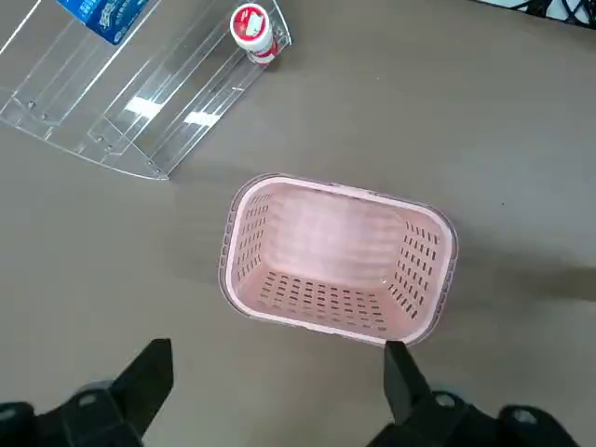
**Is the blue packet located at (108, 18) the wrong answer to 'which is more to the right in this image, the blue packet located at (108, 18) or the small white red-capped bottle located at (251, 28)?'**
yes

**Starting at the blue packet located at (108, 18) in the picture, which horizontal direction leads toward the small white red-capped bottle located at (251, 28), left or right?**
right

